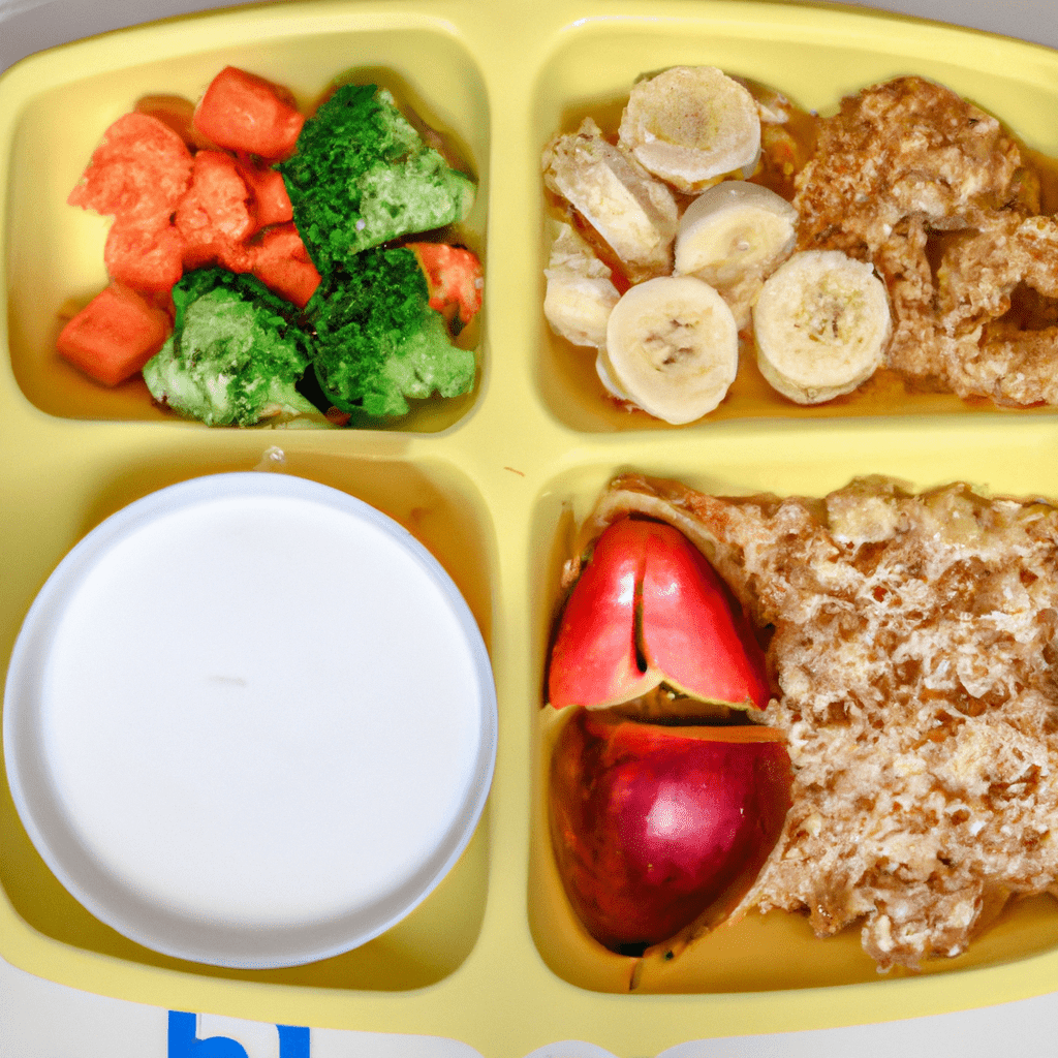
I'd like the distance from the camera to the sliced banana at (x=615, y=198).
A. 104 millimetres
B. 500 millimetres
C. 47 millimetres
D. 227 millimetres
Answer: D. 227 millimetres
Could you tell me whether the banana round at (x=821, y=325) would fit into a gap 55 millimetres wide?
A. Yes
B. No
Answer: A. Yes
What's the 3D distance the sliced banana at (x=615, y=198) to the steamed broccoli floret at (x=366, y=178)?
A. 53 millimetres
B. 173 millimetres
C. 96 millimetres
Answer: A. 53 millimetres
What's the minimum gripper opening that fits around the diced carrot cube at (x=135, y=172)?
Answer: 23 millimetres
